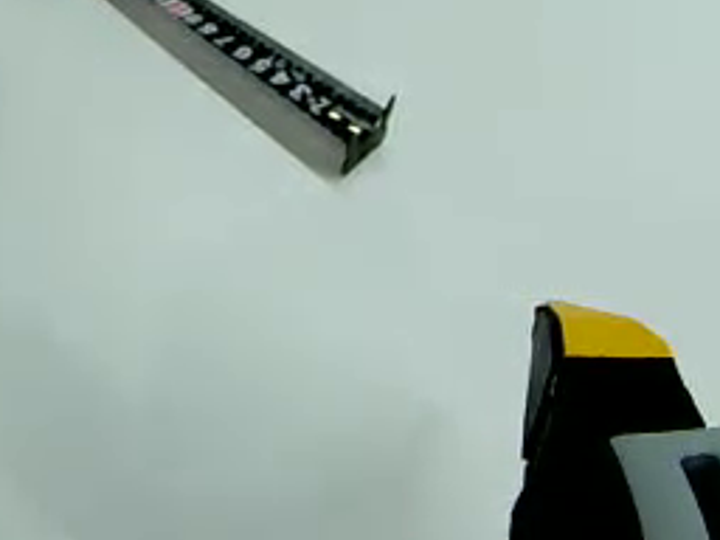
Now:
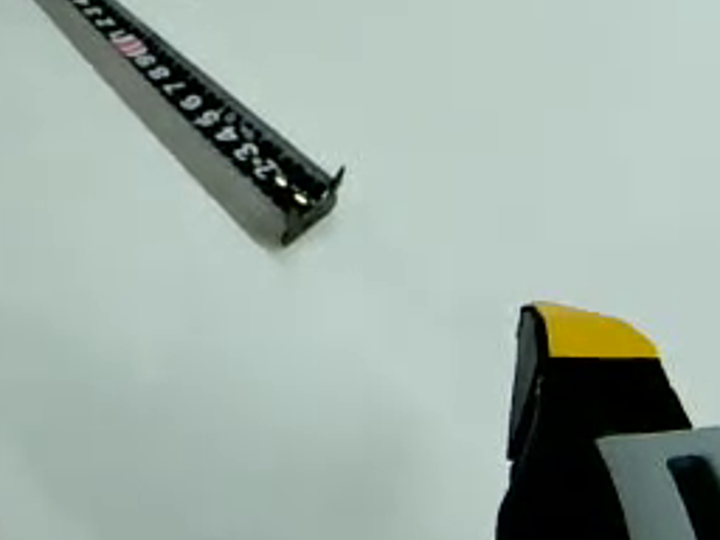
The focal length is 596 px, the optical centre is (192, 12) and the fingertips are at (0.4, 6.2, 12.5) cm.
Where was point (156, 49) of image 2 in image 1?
[201, 8]
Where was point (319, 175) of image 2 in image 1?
[370, 107]
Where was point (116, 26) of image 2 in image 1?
out of view
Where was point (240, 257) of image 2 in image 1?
[292, 194]
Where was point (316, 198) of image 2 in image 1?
[370, 128]
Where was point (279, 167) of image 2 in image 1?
[333, 103]
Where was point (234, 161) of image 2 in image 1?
[290, 101]
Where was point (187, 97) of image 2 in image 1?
[237, 48]
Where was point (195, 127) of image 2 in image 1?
[250, 74]
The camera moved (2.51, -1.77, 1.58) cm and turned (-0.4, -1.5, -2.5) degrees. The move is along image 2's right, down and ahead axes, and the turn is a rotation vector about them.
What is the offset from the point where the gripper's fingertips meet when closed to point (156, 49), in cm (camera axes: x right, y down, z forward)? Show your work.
Same point in image 1: (201, 8)
Lens distortion: small
Without the rotation = (201, 8) rotated by (0.4, 1.5, 2.5) degrees = (217, 5)
Shift in x = 217 - 156 = 61 px
Pixels from centre = 217 - 192 = 25 px
Depth = (focal length * move right - pixels from centre * move ahead) / shift = (596 * 2.51 - 25 * 1.58) / 61 = (1495.96 - 39.5) / 61 = 1456.46 / 61 = 23.9 cm
Right of the camera = (x - centre x) * depth / focal length = (156 - 192) * 23.9 / 596 = -1.4 cm
Down from the camera = (y - centre y) * depth / focal length = (49 - 12) * 23.9 / 596 = 1.5 cm
From the fingertips = (right, down, depth) - fingertips = (-1.4, 1.5, 23.9) - (0.4, 6.2, 12.5) = (-1.8, -4.7, 11.4) cm
If I closed now, would that point be between the fingertips? no
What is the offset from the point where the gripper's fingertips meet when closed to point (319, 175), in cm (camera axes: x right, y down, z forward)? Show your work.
Same point in image 1: (370, 107)
Lens distortion: small
Without the rotation = (370, 107) rotated by (0.4, 1.5, 2.5) degrees = (383, 112)
Shift in x = 383 - 319 = 64 px
Pixels from centre = 383 - 192 = 191 px
Depth = (focal length * move right - pixels from centre * move ahead) / shift = (596 * 2.51 - 191 * 1.58) / 64 = (1495.96 - 301.78) / 64 = 1194.18 / 64 = 18.7 cm
Right of the camera ≈ 4.2 cm
Down from the camera ≈ 5.4 cm
From the fingertips = (right, down, depth) - fingertips = (4.2, 5.4, 18.7) - (0.4, 6.2, 12.5) = (3.8, -0.8, 6.2) cm
If I closed now, would that point be between the fingertips? no
